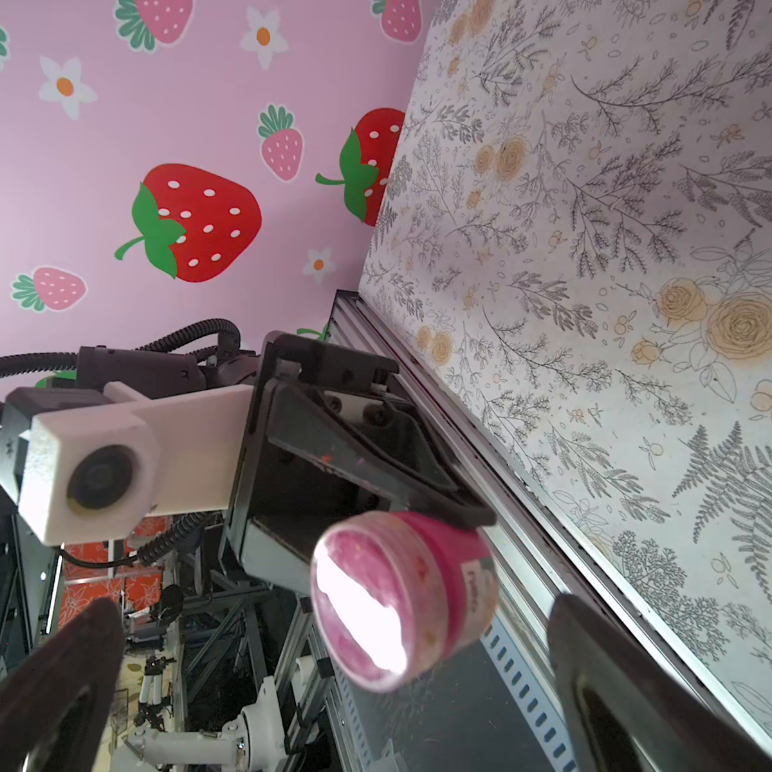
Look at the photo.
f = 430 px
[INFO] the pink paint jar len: 45 millimeters
